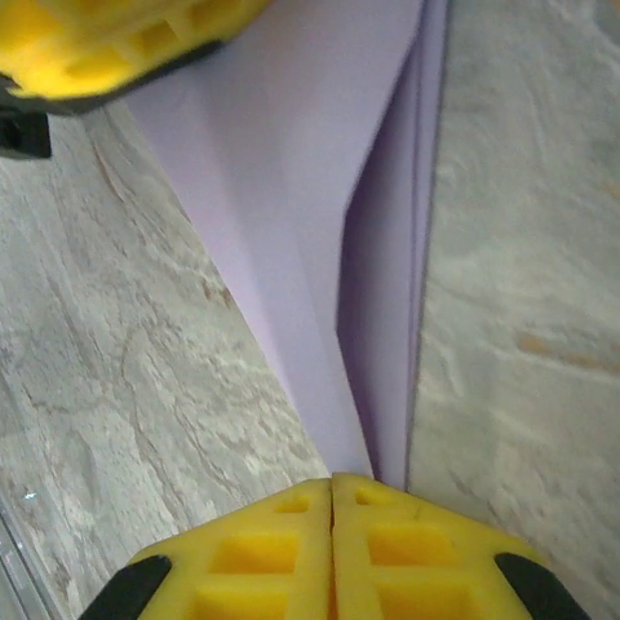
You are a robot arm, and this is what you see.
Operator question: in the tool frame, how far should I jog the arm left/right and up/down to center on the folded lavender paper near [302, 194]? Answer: left: 0.2 inches and up: 2.0 inches
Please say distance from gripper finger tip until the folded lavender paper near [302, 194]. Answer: 2.2 inches
